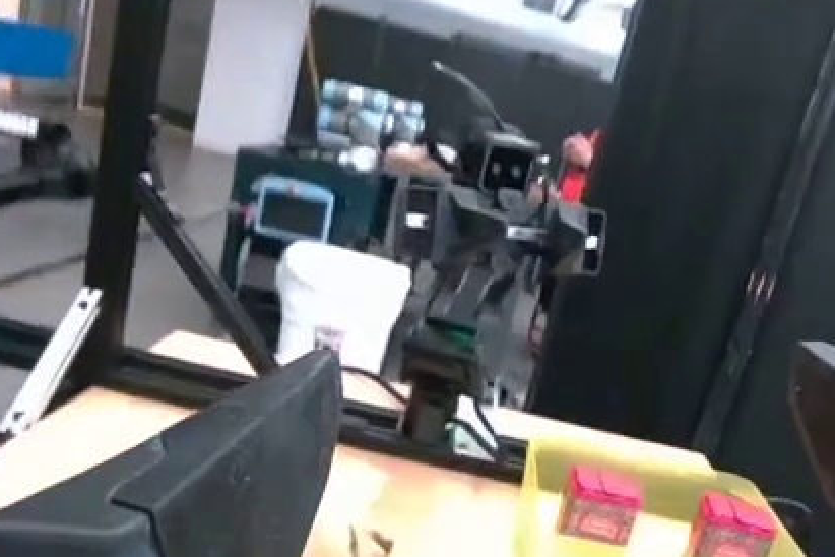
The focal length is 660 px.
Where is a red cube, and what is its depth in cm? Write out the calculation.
Location: (604, 494)
Edge pixels: (564, 498), (636, 513)
Size in the image = sqrt((636 - 564)**2 + (513 - 498)**2) = 74 px
Physical size ~ 6.5 cm
Depth = focal length * physical size / size in the image = 660 * 6.5 / 74 = 58.0 cm
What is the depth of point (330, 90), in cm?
267.8
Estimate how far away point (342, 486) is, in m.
0.636
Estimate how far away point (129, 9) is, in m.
0.609
